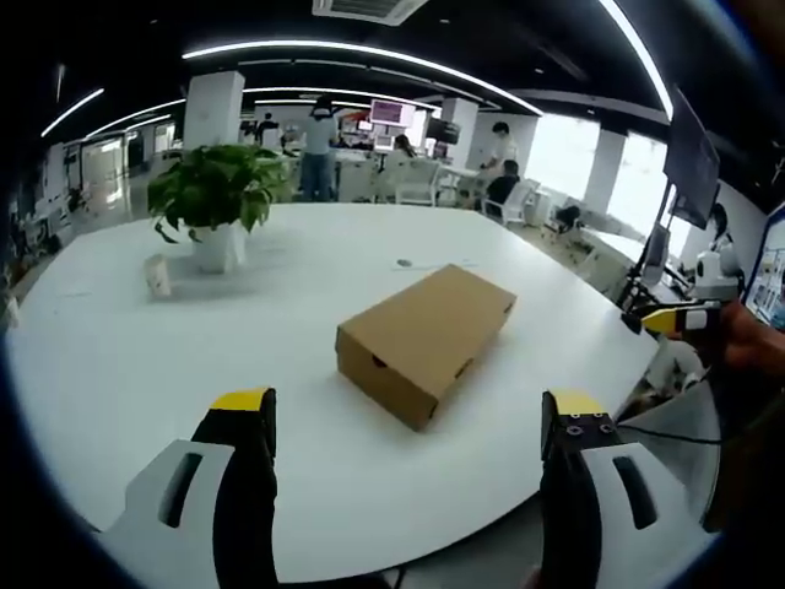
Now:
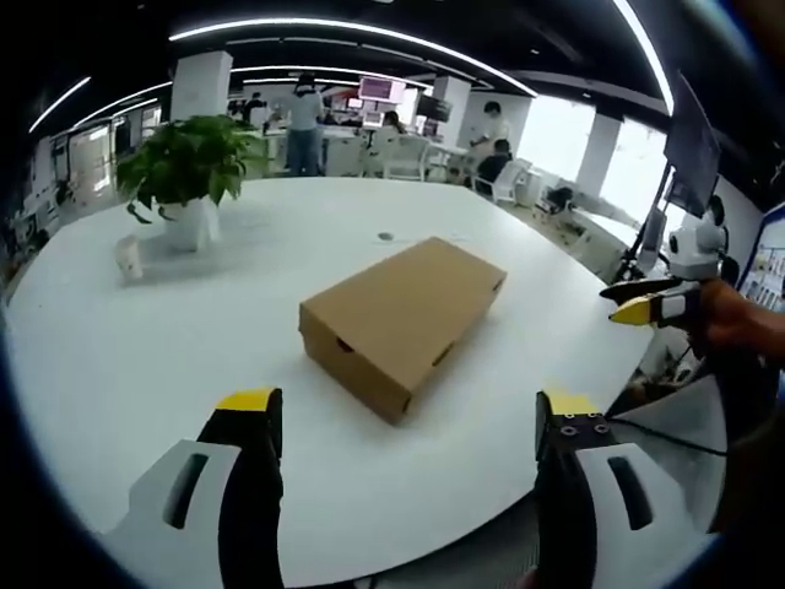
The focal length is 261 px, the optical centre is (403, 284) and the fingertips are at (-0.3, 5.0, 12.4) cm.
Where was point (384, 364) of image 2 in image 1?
[414, 377]
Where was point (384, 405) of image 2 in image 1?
[410, 414]
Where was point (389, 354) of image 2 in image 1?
[418, 368]
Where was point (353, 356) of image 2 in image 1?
[386, 371]
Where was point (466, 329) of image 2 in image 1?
[482, 347]
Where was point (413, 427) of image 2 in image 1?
[437, 434]
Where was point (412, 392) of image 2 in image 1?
[439, 400]
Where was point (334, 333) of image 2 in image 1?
[369, 351]
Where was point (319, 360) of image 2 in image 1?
[350, 375]
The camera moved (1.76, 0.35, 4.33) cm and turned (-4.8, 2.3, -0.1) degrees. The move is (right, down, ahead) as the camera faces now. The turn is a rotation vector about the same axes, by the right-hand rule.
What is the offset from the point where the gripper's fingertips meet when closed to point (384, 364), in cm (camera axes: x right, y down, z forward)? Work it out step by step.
In image 1: (414, 377)
Lens distortion: too large to triangulate
Estimated depth ≈ 23.4 cm
Right of the camera ≈ -1.8 cm
Down from the camera ≈ 7.4 cm
From the fingertips = (right, down, depth) - fingertips = (-1.8, 7.4, 23.4) - (-0.3, 5.0, 12.4) = (-1.5, 2.4, 11.0) cm
Would the fingertips close on that exact spot? no
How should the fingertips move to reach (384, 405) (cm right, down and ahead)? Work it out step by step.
In image 1: (410, 414)
Lens distortion: too large to triangulate
Estimated depth ≈ 25.5 cm
Right of the camera ≈ -2.0 cm
Down from the camera ≈ 12.8 cm
From the fingertips = (right, down, depth) - fingertips = (-2.0, 12.8, 25.5) - (-0.3, 5.0, 12.4) = (-1.7, 7.8, 13.1) cm
Would the fingertips close on that exact spot? no
